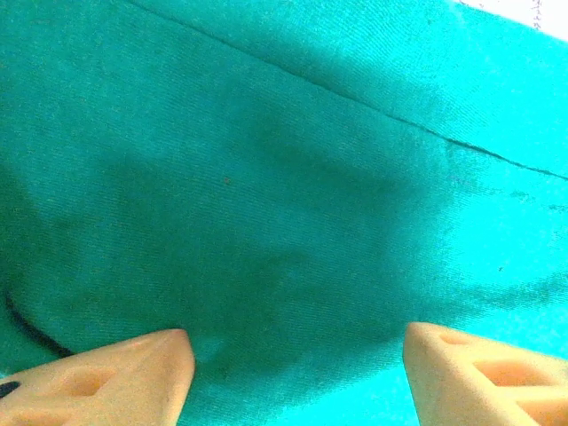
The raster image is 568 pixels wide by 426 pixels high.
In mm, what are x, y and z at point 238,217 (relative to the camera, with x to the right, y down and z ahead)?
(-13, 1, 89)

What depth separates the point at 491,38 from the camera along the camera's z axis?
0.10 meters

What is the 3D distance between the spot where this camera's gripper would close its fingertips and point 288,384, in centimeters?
1.3

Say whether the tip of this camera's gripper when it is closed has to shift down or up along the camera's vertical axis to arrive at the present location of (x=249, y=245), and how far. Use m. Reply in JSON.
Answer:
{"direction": "up", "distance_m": 0.026}

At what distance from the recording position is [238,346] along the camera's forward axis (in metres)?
0.09

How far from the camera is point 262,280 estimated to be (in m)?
0.09

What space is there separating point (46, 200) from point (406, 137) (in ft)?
0.30

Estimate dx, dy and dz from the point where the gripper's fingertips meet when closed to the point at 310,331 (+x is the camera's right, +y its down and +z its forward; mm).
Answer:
(5, -2, 2)

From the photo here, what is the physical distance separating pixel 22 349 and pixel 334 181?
0.286ft

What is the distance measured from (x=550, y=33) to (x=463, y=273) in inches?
3.16

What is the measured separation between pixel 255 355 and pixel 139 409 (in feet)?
0.11

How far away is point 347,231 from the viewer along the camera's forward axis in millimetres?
97

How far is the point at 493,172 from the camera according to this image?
101 millimetres

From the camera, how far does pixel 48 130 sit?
0.257 feet

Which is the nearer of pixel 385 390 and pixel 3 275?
pixel 3 275

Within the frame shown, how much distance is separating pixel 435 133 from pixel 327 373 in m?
0.07

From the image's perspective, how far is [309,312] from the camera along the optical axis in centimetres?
9.5

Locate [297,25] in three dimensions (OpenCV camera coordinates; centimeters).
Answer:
(0.3, -4.7, 8.5)

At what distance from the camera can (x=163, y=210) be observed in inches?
3.39

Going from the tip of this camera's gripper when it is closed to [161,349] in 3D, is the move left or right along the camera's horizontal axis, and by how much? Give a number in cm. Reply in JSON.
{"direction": "left", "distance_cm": 3.1}

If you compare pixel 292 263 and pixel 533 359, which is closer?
pixel 533 359

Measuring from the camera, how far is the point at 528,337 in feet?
0.36

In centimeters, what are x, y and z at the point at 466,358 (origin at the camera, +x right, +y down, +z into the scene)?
(3.7, 3.0, 7.0)

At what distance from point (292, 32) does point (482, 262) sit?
84mm

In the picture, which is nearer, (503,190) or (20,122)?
(20,122)
